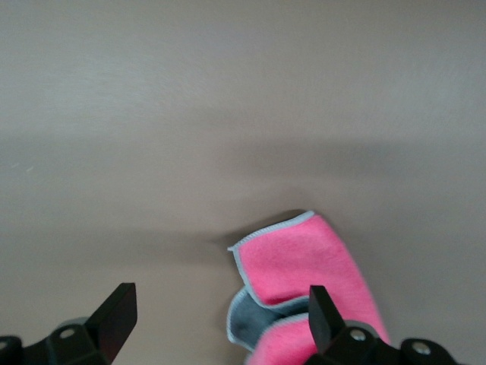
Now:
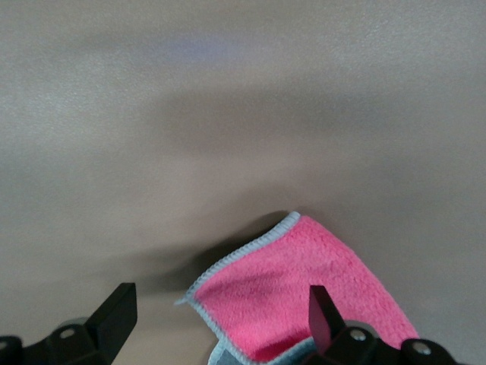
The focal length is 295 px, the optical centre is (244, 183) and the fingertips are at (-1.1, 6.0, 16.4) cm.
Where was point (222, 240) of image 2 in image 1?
[262, 219]
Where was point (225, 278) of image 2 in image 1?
[259, 243]
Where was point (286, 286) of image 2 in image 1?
[295, 259]
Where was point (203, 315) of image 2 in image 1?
[239, 266]
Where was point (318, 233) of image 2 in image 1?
[323, 226]
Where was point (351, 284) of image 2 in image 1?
[338, 265]
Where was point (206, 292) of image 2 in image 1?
[245, 249]
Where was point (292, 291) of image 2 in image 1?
[298, 264]
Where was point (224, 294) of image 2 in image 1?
[255, 255]
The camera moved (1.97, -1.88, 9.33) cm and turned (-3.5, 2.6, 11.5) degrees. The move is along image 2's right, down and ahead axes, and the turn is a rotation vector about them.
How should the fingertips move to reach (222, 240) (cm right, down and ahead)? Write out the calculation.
In image 1: (262, 219)
Lens distortion: small
Without the rotation = (262, 219) rotated by (3.5, -2.6, -11.5) degrees = (254, 198)
Parallax in y = 198 - 240 = -42 px
Pixels from centre = 198 - 183 = 15 px
Depth = (focal length * move down - pixels from centre * move ahead) / parallax = (295 * (-1.88) - 15 * 9.33) / (-42) = (-554.6 - 139.95) / (-42) = -694.55 / (-42) = 16.5 cm
Right of the camera = (x - centre x) * depth / focal length = (222 - 244) * 16.5 / 295 = -1.2 cm
Down from the camera = (y - centre y) * depth / focal length = (240 - 183) * 16.5 / 295 = 3.2 cm
Offset = (right, down, depth) - fingertips = (-1.2, 3.2, 16.5) - (-1.1, 6.0, 16.4) = (-0.1, -2.8, 0.1) cm
Would closing now pinch that exact spot? no
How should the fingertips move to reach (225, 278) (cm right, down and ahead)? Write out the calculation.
In image 1: (259, 243)
Lens distortion: small
Without the rotation = (259, 243) rotated by (3.5, -2.6, -11.5) degrees = (255, 222)
Parallax in y = 222 - 278 = -56 px
Pixels from centre = 222 - 183 = 39 px
Depth = (focal length * move down - pixels from centre * move ahead) / parallax = (295 * (-1.88) - 39 * 9.33) / (-56) = (-554.6 - 363.87) / (-56) = -918.47 / (-56) = 16.4 cm
Right of the camera = (x - centre x) * depth / focal length = (225 - 244) * 16.4 / 295 = -1.1 cm
Down from the camera = (y - centre y) * depth / focal length = (278 - 183) * 16.4 / 295 = 5.3 cm
Offset = (right, down, depth) - fingertips = (-1.1, 5.3, 16.4) - (-1.1, 6.0, 16.4) = (0.0, -0.7, 0.0) cm
Would closing now pinch that exact spot? yes
